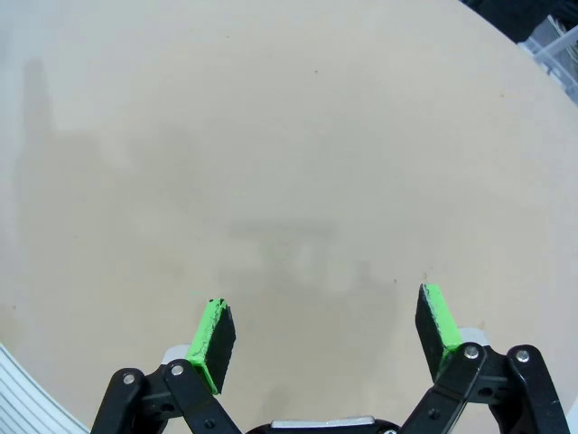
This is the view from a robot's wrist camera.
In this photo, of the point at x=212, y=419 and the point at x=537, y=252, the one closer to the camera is the point at x=212, y=419.
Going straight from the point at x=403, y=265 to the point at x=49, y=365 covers 33.2 cm.
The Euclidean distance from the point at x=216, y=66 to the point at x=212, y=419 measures 26.8 cm.
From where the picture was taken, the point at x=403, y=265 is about 25.1 cm away.
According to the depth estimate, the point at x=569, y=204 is 26.8 cm from the camera.
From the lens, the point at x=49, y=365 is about 22.4 cm away.
